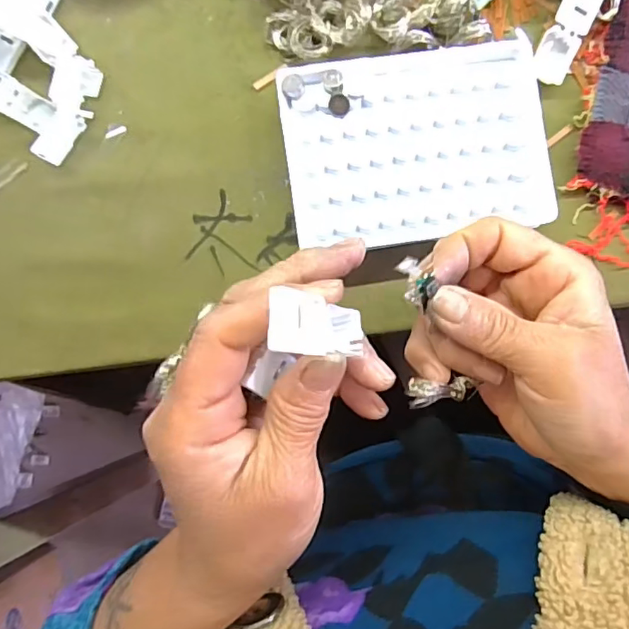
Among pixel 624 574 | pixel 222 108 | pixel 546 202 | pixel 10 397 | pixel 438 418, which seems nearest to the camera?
pixel 624 574

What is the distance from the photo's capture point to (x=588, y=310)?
0.647 feet

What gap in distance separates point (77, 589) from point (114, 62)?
273 millimetres

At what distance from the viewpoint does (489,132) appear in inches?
10.41

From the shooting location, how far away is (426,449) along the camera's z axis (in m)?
0.376

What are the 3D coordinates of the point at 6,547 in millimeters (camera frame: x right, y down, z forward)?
(-262, 208, 549)

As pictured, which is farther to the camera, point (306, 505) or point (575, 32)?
point (575, 32)

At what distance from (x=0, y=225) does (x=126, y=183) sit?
6.8 cm

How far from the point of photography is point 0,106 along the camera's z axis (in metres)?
0.316

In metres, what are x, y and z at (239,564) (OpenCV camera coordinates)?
(-0.025, 0.094, 0.212)

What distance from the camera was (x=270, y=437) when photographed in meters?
0.200

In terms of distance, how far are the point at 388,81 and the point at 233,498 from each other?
0.209 meters

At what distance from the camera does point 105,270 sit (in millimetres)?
315

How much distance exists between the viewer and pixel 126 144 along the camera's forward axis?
314mm

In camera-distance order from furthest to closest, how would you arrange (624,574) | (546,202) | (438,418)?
(438,418) > (546,202) > (624,574)

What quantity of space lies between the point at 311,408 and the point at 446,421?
0.215m

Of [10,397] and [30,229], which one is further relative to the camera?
[10,397]

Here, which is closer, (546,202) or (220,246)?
(546,202)

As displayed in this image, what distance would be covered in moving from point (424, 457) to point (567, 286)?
0.204m

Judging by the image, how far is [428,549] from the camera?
281mm

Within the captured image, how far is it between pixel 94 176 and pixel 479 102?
0.680 ft

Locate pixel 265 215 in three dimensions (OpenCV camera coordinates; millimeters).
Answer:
(-22, -54, 305)

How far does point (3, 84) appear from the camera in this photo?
1.043ft
